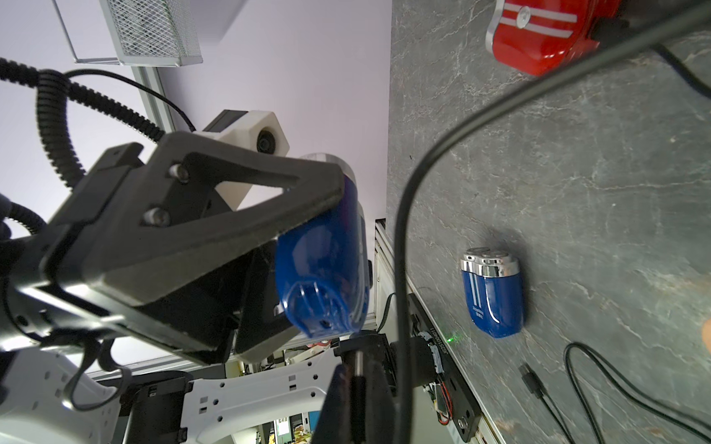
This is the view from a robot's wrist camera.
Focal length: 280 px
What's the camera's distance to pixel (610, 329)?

17.5 centimeters.

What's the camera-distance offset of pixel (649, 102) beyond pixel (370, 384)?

6.0 centimeters.

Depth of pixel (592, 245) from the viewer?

17.9 centimeters.

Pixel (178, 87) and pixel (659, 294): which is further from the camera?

Pixel (178, 87).

